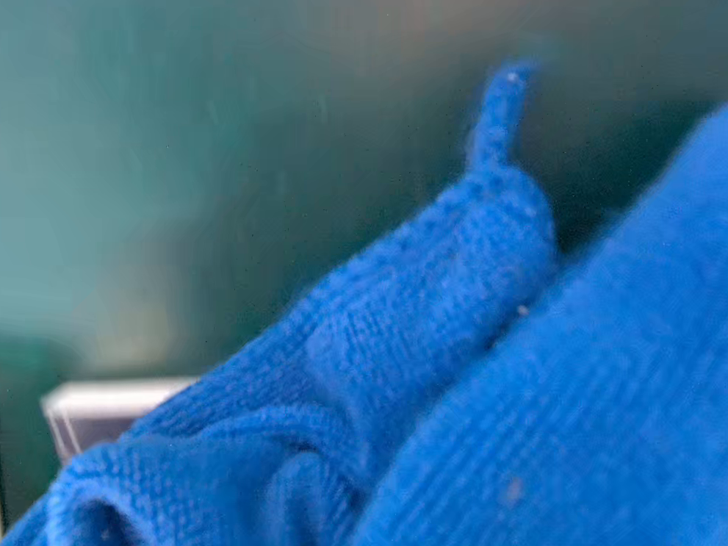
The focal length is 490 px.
The depth of pixel 153,151 is 94 millimeters.
The depth at pixel 70,130 is 97 millimeters.
Measured from the camera, pixel 231,416 is 81 millimeters away.
Pixel 335,87 is at a depth of 86 millimeters.
